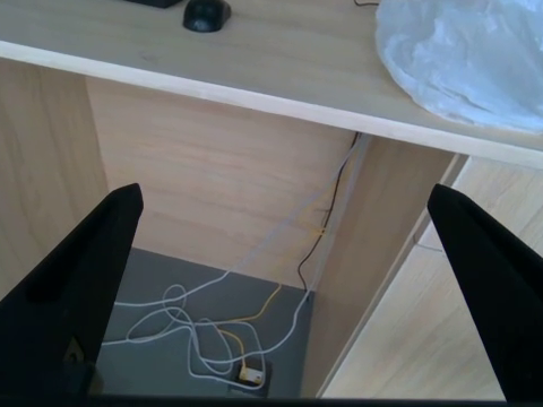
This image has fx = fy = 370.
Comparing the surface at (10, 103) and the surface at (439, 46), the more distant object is the surface at (10, 103).
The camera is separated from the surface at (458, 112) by 14.0 in.
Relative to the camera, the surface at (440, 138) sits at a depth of 13.7 in.
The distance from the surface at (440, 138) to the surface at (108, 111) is 34.1 in.
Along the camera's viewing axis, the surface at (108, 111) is 38.0 in out.
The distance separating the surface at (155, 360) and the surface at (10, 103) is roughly 30.8 in.
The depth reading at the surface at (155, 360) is 43.3 in.
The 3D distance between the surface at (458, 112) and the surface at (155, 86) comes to 11.5 in.
